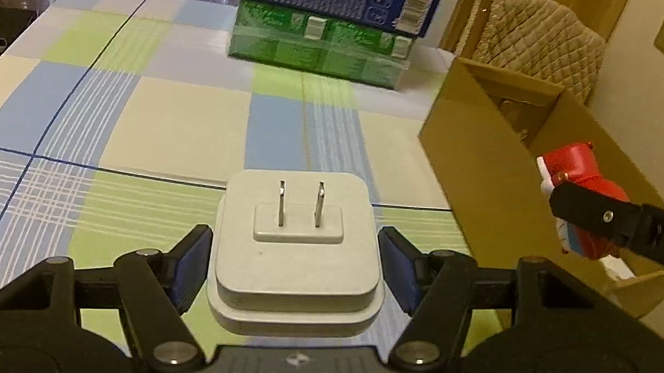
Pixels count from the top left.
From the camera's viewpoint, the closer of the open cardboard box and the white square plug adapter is the white square plug adapter.
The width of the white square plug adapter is 0.055 m.
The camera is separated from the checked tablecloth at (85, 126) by 0.410 m.
